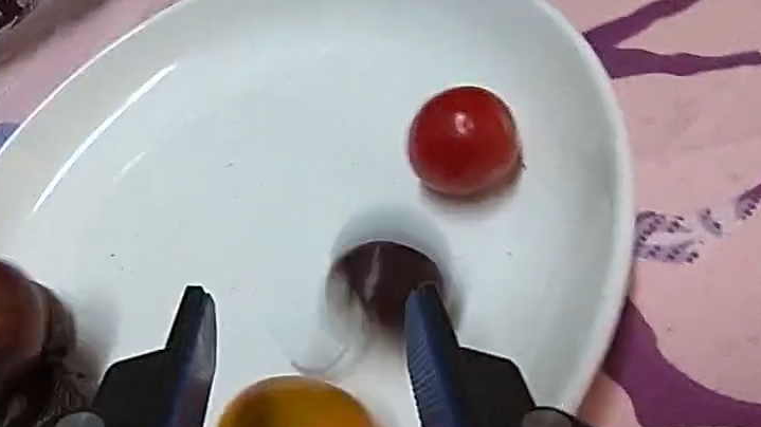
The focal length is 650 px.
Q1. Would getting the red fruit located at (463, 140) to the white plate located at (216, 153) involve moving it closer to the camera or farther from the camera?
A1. farther

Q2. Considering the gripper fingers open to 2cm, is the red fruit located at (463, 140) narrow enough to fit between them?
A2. no

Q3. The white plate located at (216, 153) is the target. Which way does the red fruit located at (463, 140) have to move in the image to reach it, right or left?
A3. left

